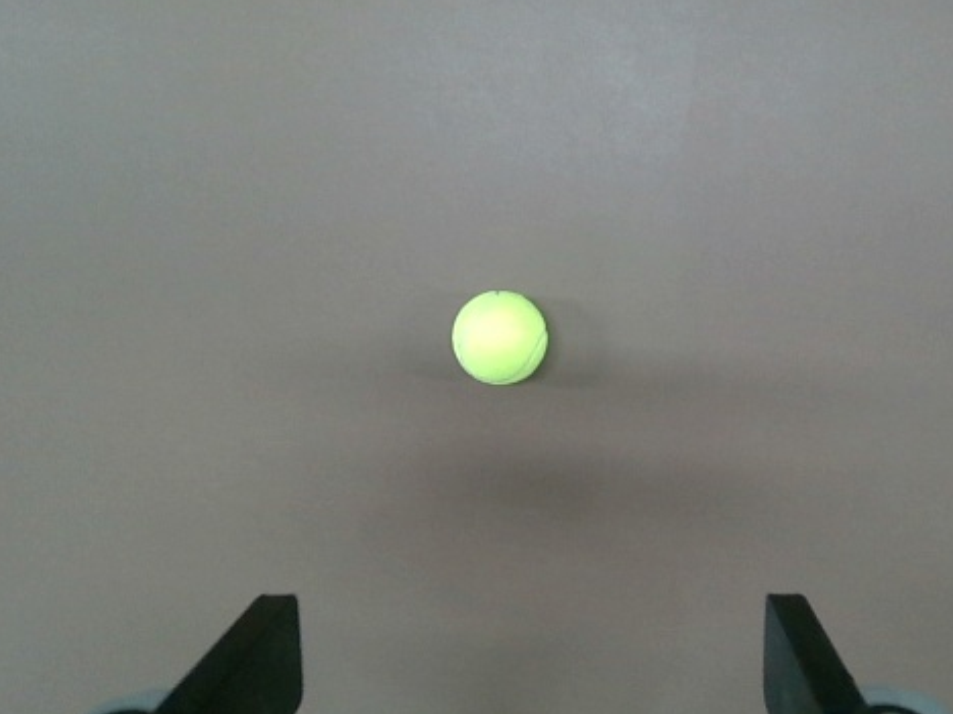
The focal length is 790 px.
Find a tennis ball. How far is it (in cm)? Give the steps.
Location: (499, 332)
Edge pixels: (453, 337), (546, 337)
Size in pixels = 546 - 453 = 93 px
Physical size ≈ 6.4 cm
Distance from the camera = focal length * physical size / size in pixels = 790 * 6.4 / 93 = 54.4 cm
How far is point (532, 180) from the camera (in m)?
0.564
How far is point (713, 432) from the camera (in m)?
0.585
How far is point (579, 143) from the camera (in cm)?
55.9
